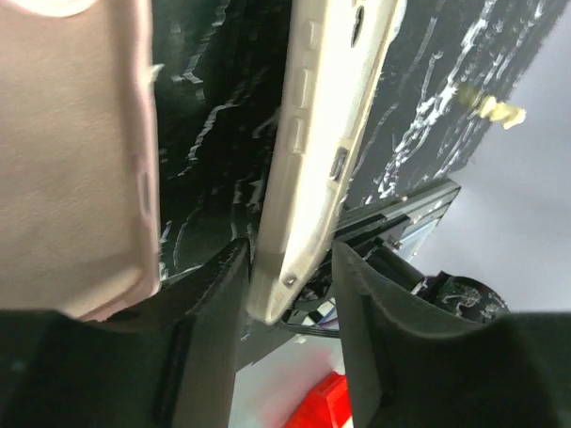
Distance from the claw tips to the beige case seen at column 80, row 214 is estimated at 76 mm.
